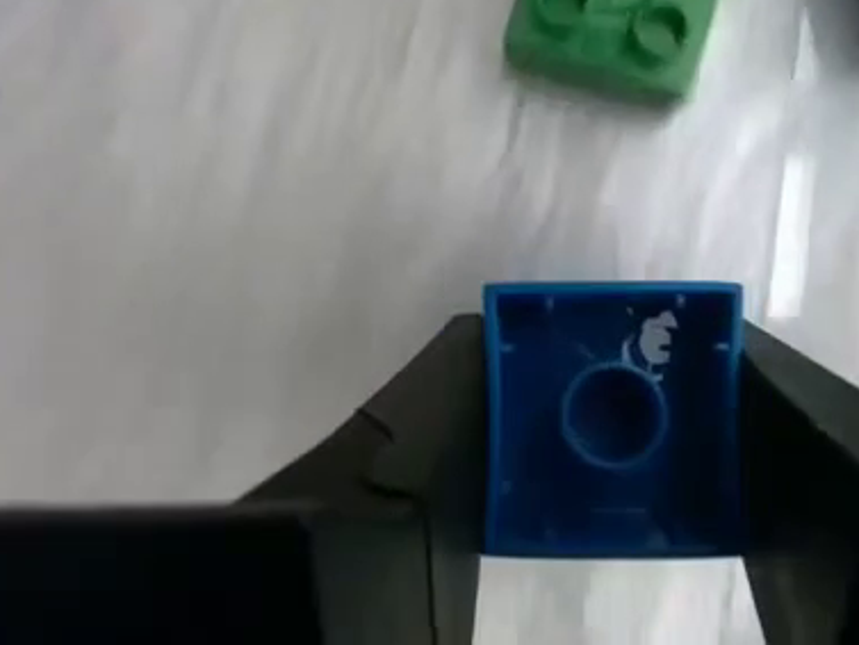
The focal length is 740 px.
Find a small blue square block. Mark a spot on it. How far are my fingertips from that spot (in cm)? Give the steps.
Where the fingertips would meet: pixel (588, 362), depth ≈ 10.9 cm
Small blue square block: pixel (611, 352), depth ≈ 9.2 cm
Ahead = object depth − fingertip depth = 9.2 − 10.9 = -1.7 cm
Right of the fingertips ≈ 0.1 cm
Down from the fingertips ≈ -0.4 cm
Total distance = √(ahead² + right² + down²) = √((-1.7)² + 0.1² + (-0.4)²) = 1.7 cm
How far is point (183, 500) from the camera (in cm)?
13.8
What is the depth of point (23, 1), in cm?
14.4
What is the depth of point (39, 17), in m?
0.14
